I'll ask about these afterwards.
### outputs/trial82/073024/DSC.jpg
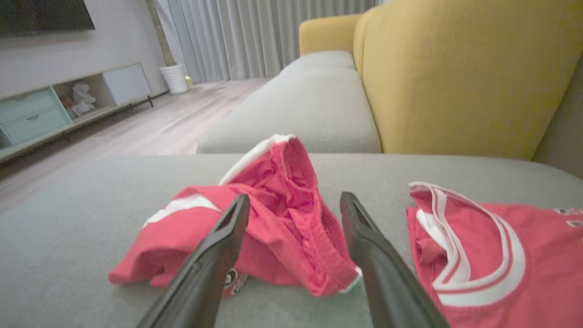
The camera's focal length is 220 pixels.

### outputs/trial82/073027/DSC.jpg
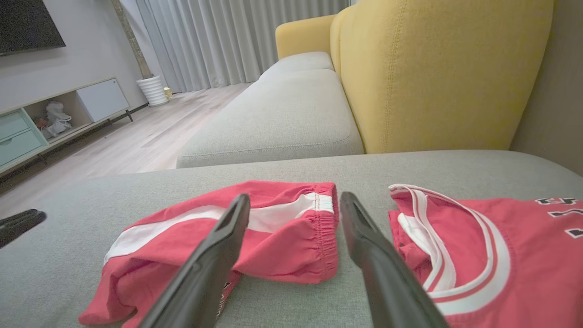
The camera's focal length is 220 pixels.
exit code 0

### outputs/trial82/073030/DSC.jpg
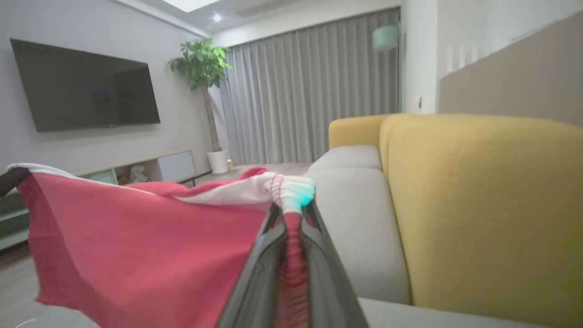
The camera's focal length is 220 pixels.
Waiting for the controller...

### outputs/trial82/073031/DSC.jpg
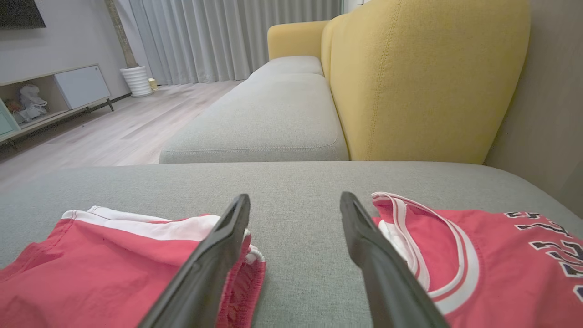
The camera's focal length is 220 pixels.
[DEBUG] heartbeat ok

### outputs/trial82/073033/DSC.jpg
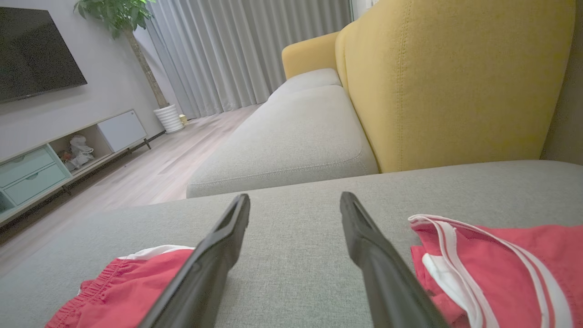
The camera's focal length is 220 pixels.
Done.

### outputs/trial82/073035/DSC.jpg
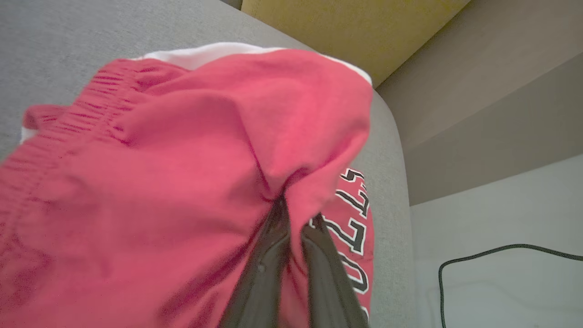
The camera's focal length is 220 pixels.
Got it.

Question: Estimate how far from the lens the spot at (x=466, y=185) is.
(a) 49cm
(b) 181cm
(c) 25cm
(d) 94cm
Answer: a

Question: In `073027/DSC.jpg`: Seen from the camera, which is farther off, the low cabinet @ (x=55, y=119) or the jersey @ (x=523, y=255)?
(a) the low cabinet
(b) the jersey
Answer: a

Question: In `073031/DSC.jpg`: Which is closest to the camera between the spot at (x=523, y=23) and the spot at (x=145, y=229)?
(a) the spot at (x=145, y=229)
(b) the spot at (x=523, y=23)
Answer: a

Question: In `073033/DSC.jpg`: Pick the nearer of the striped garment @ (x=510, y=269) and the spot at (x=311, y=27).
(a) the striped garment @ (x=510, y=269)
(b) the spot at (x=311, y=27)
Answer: a

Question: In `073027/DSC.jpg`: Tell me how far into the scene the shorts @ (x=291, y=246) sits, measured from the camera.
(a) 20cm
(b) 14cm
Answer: a

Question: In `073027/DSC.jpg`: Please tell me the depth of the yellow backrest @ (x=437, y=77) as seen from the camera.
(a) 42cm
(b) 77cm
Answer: a

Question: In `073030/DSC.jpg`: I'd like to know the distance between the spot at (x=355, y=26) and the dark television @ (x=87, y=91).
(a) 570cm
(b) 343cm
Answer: b

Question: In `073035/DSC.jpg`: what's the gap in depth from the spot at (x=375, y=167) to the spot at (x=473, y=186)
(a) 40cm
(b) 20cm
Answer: b

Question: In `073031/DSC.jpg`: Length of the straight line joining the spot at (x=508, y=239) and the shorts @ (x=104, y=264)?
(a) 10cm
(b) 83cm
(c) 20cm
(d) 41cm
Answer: d

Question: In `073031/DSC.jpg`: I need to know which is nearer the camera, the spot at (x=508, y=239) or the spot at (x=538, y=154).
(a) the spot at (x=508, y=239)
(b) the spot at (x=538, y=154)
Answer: a

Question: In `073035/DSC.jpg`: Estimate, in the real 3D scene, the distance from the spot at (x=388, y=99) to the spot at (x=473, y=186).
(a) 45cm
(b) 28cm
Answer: b

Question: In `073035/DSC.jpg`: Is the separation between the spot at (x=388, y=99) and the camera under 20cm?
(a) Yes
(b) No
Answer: b

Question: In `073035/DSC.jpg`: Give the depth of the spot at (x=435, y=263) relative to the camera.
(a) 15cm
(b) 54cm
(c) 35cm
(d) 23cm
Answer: b

